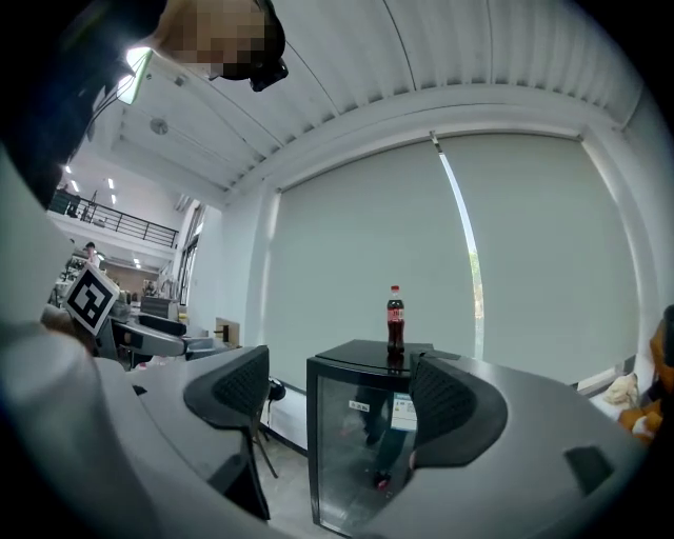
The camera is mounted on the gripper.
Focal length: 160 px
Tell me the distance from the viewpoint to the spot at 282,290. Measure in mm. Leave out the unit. 1398
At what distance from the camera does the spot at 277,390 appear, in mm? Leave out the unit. 1086
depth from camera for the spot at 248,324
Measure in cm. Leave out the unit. 130.4
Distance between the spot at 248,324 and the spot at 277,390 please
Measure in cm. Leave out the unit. 62.6
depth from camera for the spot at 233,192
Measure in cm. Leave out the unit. 190.8
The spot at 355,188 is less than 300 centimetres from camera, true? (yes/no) Yes
